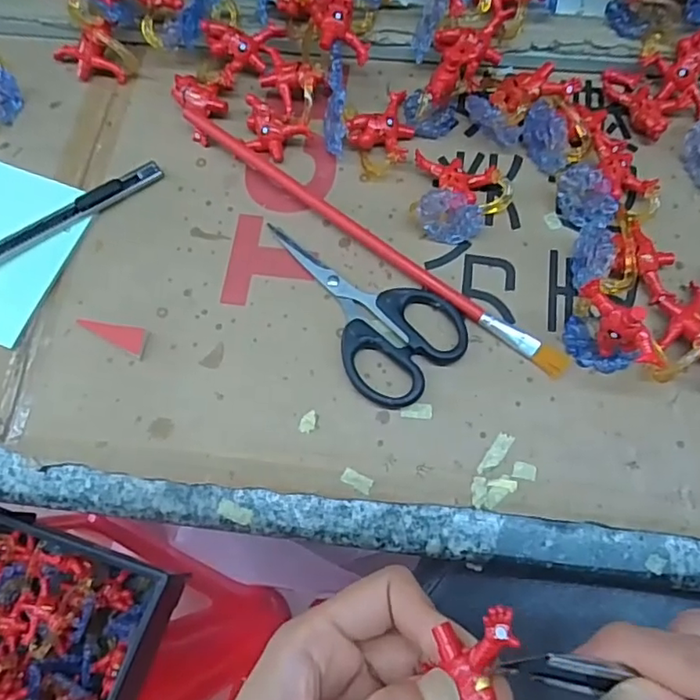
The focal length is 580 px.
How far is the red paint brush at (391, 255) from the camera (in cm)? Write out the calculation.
Edges: (184, 115), (564, 368)
Physical span parallel to the image plane ≈ 25.5 cm
Span in the image = √((564 - 184)² + (368 - 115)²) = 457 px
Distance = focal length · physical span / span in the image = 580 · 25.5 / 457 = 32.4 cm
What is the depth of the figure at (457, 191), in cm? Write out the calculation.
Edges: (418, 201), (511, 201)
Physical span parallel to the image plane ≈ 5.2 cm
Span in the image = 511 - 418 = 93 px
Distance = focal length · physical span / span in the image = 580 · 5.2 / 93 = 32.4 cm
